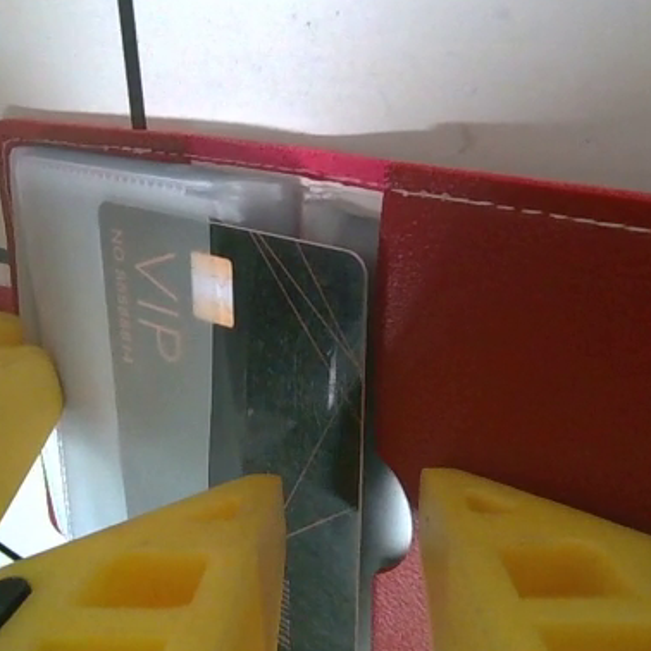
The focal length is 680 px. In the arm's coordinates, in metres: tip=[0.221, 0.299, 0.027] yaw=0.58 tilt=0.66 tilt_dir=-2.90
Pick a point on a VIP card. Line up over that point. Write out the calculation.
VIP card: pixel (293, 336)
Spot straight below the gripper: (374, 487)
Gap right in the image ≈ -0.012 m
Gap up in the image ≈ 0.021 m
Image right, in the arm's axes = (cos(yaw), sin(yaw)) = (cos(0.58), sin(0.58)) = (0.836, 0.548)
Image up, in the arm's axes = (-sin(yaw), cos(yaw)) = (-0.548, 0.836)
Move = gap right · image right + gap up · image up = -0.012 · (0.836, 0.548) + 0.021 · (-0.548, 0.836) = (-0.022, 0.011) m
Goal = tip + move = (0.221, 0.299) + (-0.022, 0.011) = (0.199, 0.310) m
Distance to move = √((-0.022)² + 0.011²) = 0.025 m
Already lined up (within 0.02 m)? 0.025 ≥ 0.02, so no
